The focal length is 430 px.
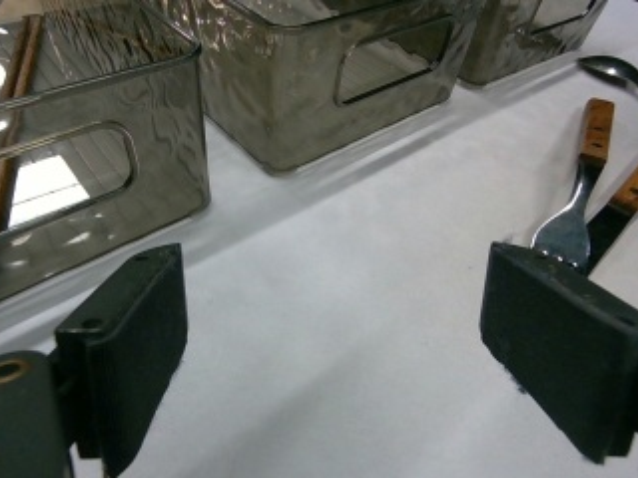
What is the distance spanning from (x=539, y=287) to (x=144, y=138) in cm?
13.6

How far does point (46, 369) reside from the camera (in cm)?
6.0

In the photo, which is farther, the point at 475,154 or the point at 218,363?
the point at 475,154

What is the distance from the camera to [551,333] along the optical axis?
8.0 centimetres

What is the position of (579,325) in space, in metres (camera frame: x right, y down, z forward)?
(0.043, 0.014, 0.073)

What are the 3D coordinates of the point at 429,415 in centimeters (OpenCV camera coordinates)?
(3.8, 6.1, 15.0)

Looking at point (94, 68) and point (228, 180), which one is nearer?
point (228, 180)

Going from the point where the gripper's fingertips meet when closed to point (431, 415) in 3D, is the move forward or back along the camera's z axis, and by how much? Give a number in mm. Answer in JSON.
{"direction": "forward", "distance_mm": 36}

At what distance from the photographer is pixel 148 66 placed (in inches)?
5.53

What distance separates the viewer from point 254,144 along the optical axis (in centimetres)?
22.3

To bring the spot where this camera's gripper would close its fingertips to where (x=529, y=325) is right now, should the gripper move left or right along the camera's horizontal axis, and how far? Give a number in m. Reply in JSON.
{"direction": "right", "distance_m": 0.036}

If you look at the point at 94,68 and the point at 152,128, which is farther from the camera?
the point at 94,68

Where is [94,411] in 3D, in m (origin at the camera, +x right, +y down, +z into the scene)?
(-0.034, 0.026, 0.063)

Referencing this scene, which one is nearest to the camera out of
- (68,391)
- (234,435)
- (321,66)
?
(68,391)

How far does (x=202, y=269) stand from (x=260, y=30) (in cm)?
10.2

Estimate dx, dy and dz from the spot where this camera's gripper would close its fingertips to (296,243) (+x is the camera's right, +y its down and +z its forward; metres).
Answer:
(-0.015, -0.005, 0.083)

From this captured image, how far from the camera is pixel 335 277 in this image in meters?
0.186

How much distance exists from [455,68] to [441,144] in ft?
0.172

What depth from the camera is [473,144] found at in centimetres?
26.4

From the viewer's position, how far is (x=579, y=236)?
207 millimetres

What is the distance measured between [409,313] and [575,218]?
10.1 cm

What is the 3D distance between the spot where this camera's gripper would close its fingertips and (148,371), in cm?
5.5

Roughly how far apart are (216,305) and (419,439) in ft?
0.290

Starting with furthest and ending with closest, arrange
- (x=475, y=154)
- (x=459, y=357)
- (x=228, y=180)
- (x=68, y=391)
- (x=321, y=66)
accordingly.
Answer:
(x=475, y=154) > (x=228, y=180) > (x=321, y=66) > (x=459, y=357) > (x=68, y=391)

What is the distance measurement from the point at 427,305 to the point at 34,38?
0.997 ft

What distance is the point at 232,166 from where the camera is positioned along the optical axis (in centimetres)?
22.9

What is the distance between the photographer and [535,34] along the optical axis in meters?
0.307
